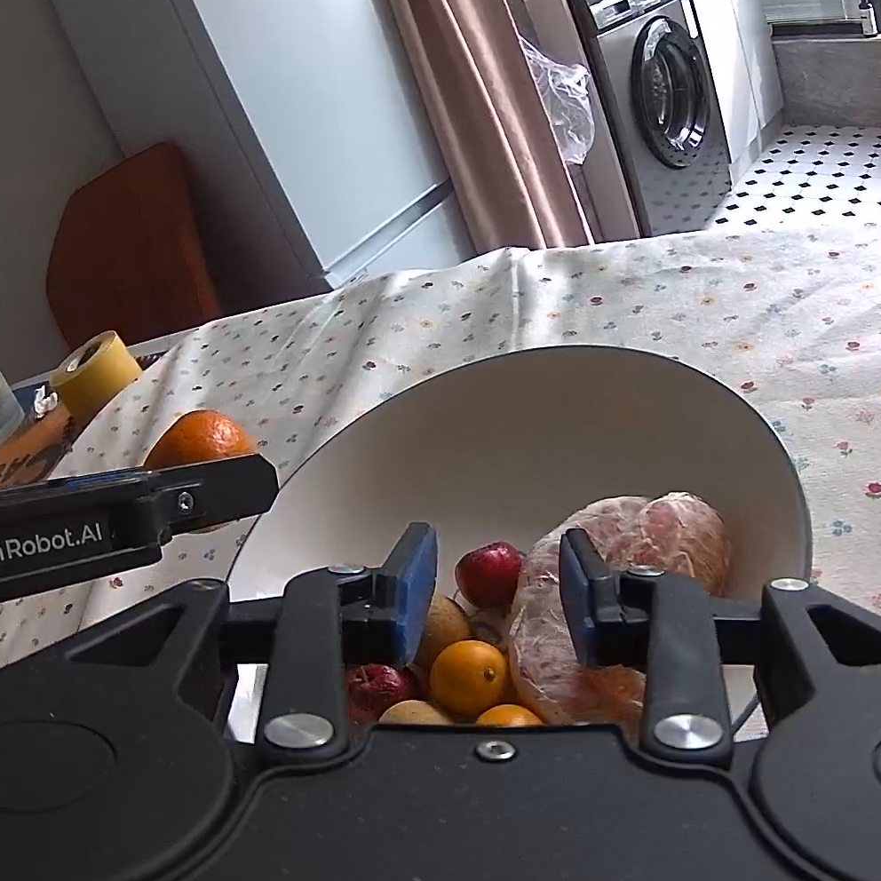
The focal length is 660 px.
Which of the yellow tape roll or the small orange at pixel (468, 679) could the wrist camera touch with a shorter straight move?
the small orange

Moving rightward in the image from the red fruit at pixel (488, 575), is the gripper heading away from or toward the yellow tape roll?
away from

For someone standing across from the camera and looking straight back at it, is the small orange at pixel (468, 679) to the right or left of the yellow tape roll?
left

For the yellow tape roll and the small orange at pixel (468, 679) to be equally far from the camera by moving only the yellow tape roll, should the yellow tape roll go away from the camera or toward the camera?
toward the camera

